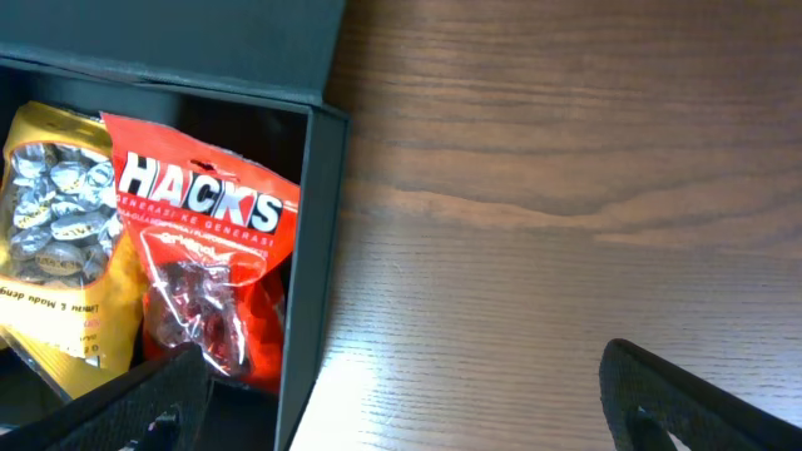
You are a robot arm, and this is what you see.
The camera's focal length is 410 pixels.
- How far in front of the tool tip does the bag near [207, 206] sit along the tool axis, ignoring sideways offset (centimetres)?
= 12.4
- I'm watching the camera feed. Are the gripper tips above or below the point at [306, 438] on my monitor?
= above
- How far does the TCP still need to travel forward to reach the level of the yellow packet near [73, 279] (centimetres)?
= 11.4
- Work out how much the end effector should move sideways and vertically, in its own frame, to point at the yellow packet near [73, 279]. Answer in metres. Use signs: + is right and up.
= [-0.177, -0.048]
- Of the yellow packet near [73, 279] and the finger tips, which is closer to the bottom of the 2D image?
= the finger tips
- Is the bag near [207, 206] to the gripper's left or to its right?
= left
